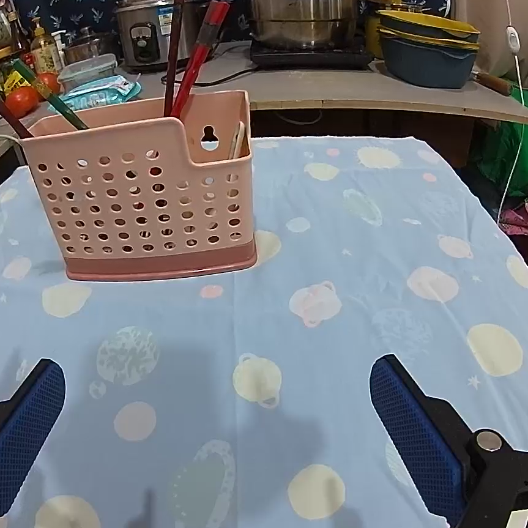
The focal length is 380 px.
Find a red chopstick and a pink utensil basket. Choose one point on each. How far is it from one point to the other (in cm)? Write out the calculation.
Red chopstick: at (217, 10), depth ≈ 24.5 cm
Pink utensil basket: at (142, 197), depth ≈ 29.2 cm
Gap in the image plane ≈ 15.3 cm
Depth gap = 29.2 - 24.5 = 4.7 cm
Straight-line distance = √(gap in the image plane² + depth gap²) = √(15.3² + 4.7²) = 16.0 cm
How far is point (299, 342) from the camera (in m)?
0.27
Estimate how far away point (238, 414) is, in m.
0.23
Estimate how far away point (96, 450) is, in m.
0.22
